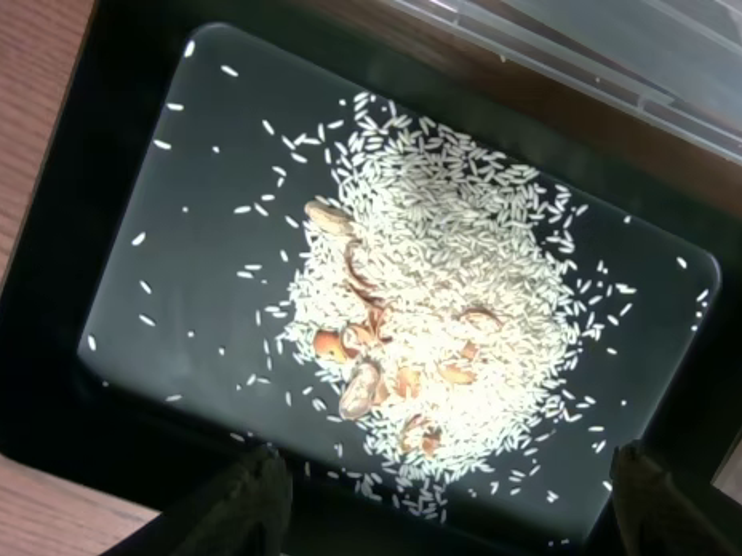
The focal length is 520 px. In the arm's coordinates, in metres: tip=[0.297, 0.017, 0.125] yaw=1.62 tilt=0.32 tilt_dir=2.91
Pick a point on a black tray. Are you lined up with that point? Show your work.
Black tray: at (109, 441)
Going straight down, the gripper lands at: (415, 323)
Error right in the picture ≈ -0.124 m
Error up in the picture ≈ -0.047 m
Picture right, in the arm's axes = (cos(yaw), sin(yaw)) = (cos(1.62), sin(1.62)) = (-0.049, 0.999)
Picture up, in the arm's axes = (-sin(yaw), cos(yaw)) = (-0.999, -0.049)
Move = error right · picture right + error up · picture up = -0.124 · (-0.049, 0.999) + (-0.047) · (-0.999, -0.049) = (0.053, -0.122) m
Target = tip + move = (0.297, 0.017) + (0.053, -0.122) = (0.350, -0.105) m
Distance to move = √(0.053² + (-0.122)²) = 0.133 m
Lined up (within 0.02 m)? 0.133 ≥ 0.02, so no
